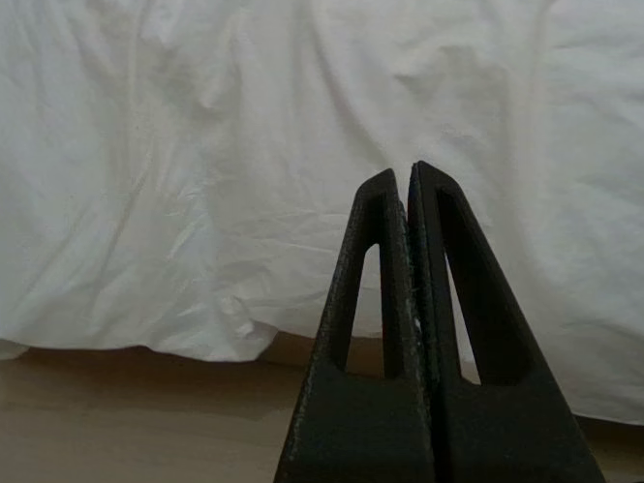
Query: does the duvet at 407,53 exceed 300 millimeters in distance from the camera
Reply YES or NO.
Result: YES
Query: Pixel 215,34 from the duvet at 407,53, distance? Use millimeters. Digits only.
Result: 171
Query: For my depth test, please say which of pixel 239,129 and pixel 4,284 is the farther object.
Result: pixel 4,284
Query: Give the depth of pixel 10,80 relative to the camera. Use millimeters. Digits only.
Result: 605
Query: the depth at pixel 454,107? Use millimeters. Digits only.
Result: 497
